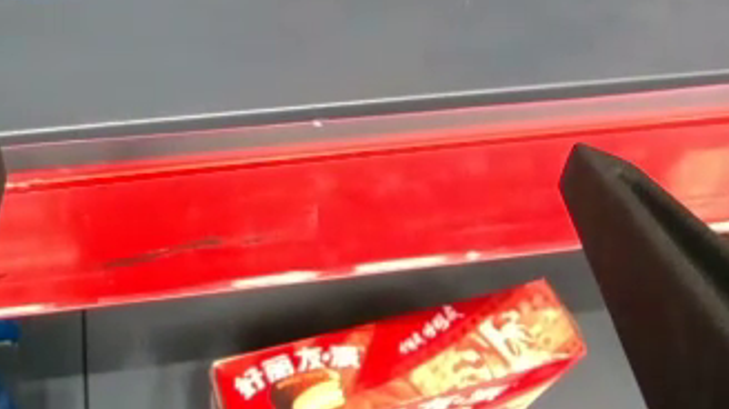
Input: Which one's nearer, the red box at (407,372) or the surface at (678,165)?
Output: the surface at (678,165)
